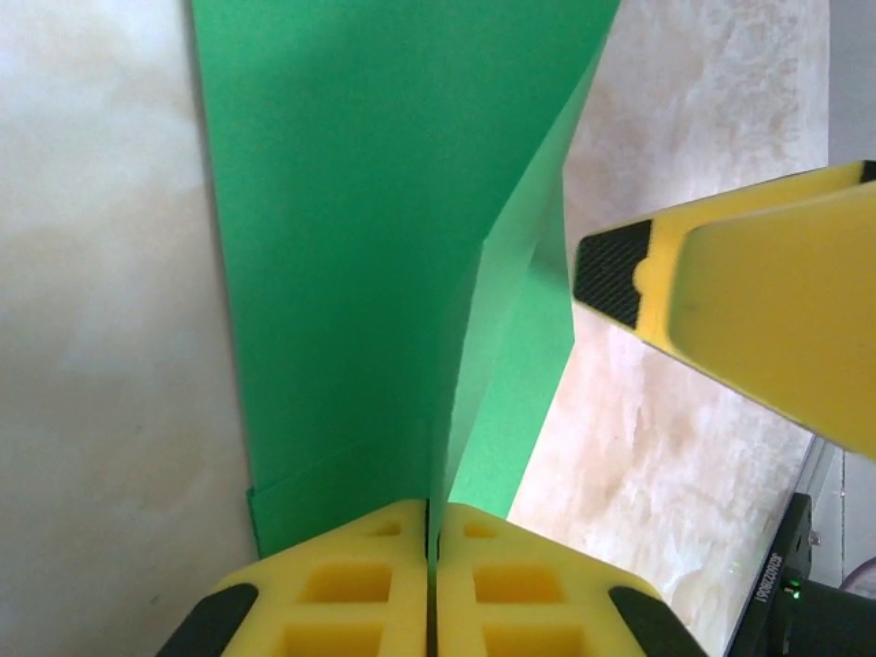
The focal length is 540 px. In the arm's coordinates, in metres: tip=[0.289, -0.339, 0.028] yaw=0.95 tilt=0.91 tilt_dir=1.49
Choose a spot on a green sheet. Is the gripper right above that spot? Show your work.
Green sheet: at (390, 137)
Spot straight below the gripper: (385, 511)
Offset right in the picture: about -0.001 m
Offset up in the picture: about 0.069 m
Picture right, in the arm's axes = (cos(yaw), sin(yaw)) = (cos(0.95), sin(0.95)) = (0.582, 0.813)
Picture up, in the arm's axes = (-sin(yaw), cos(yaw)) = (-0.813, 0.582)
Move = offset right * picture right + offset up * picture up = -0.001 * (0.582, 0.813) + 0.069 * (-0.813, 0.582) = (-0.057, 0.039) m
New position = tip + move = (0.289, -0.339) + (-0.057, 0.039) = (0.232, -0.300) m
Length of the move = sqrt((-0.057)^2 + 0.039^2) = 0.069 m
Lined up (within 0.02 m)? 0.069 >= 0.02, so no
